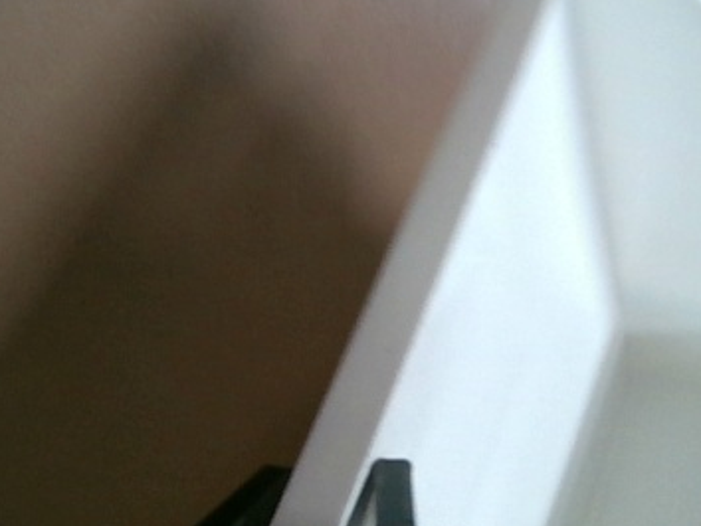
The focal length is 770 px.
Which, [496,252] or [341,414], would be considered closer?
[341,414]

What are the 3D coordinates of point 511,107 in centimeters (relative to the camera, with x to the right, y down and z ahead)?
(3.4, -3.3, 15.9)

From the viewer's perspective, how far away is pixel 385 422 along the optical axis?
0.456 ft

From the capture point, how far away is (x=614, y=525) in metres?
0.335

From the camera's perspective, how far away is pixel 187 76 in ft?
0.718

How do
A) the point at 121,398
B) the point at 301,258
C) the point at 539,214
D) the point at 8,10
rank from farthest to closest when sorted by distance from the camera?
the point at 301,258, the point at 539,214, the point at 121,398, the point at 8,10

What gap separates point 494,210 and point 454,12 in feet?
0.452

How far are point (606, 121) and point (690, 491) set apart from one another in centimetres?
17.4

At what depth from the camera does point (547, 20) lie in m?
0.170

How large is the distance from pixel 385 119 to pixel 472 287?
10.5 centimetres

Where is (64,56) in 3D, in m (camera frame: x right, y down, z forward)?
(-0.070, -0.050, 0.186)

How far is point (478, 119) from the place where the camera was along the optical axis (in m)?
0.159

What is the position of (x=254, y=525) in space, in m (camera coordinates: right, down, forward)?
(-0.017, 0.046, 0.138)

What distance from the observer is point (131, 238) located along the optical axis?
220mm

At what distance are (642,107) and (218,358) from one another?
16.4 cm

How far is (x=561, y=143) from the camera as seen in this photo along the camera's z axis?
253 mm

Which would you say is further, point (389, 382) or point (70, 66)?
point (70, 66)

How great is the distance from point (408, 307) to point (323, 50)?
14.8cm

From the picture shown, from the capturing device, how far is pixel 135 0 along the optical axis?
19.8 centimetres

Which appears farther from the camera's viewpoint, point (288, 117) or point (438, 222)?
point (288, 117)

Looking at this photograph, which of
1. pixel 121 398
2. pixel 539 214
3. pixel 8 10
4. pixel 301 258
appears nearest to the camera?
pixel 8 10

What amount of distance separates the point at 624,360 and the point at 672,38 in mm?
187

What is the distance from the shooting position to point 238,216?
253 mm
